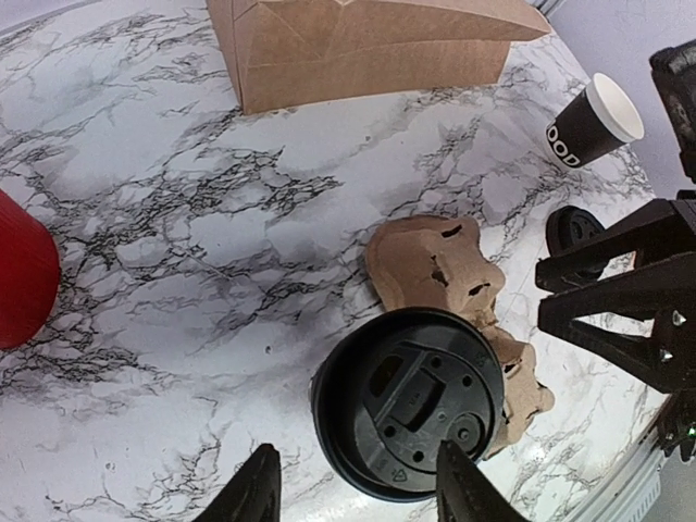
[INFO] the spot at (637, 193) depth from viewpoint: 17.9 in
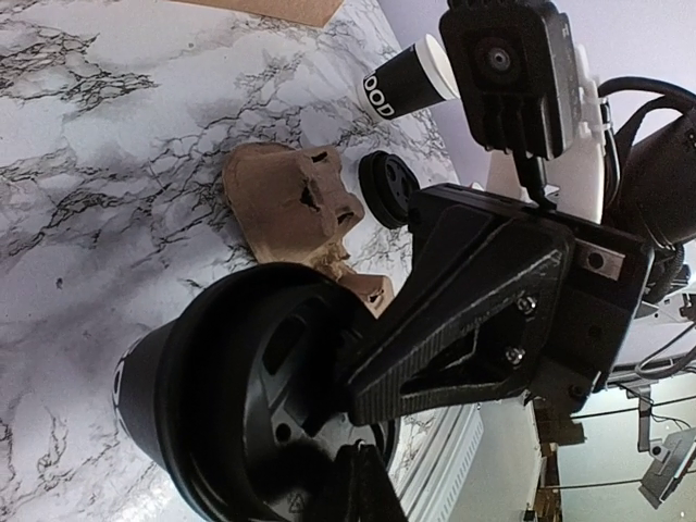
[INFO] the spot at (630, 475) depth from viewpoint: 87.6 in
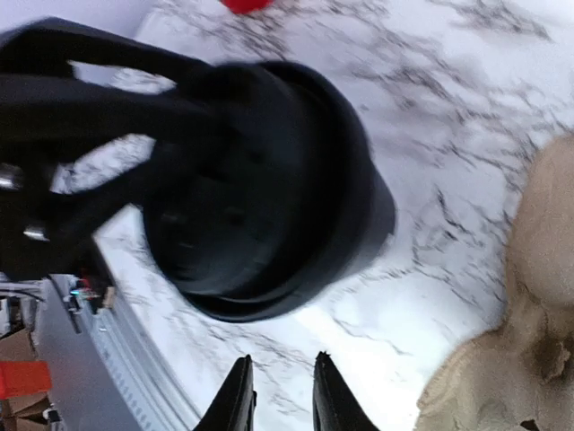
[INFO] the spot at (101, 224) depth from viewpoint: 3.3 in
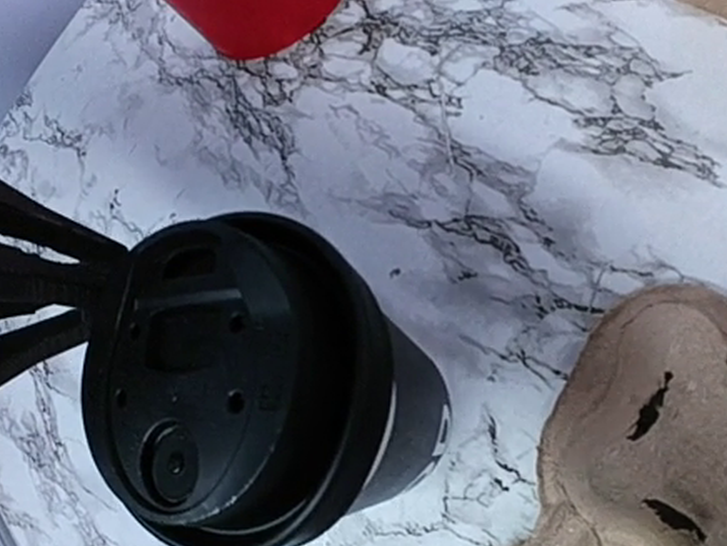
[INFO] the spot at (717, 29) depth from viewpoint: 8.7 in
